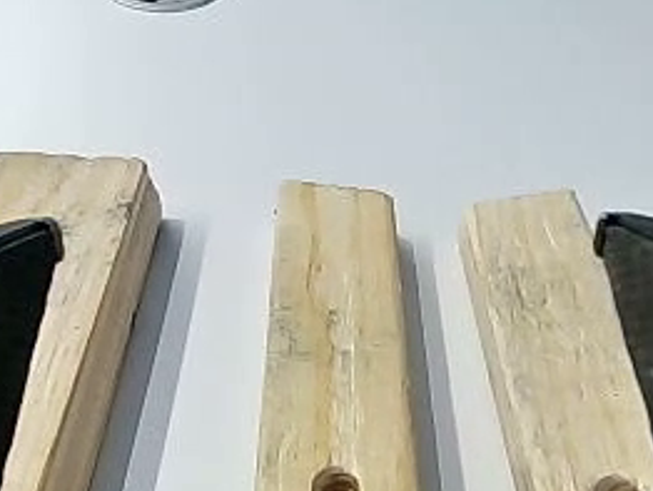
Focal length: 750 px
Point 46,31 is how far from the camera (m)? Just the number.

0.317

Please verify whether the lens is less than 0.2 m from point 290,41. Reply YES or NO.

NO

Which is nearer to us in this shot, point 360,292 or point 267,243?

point 360,292

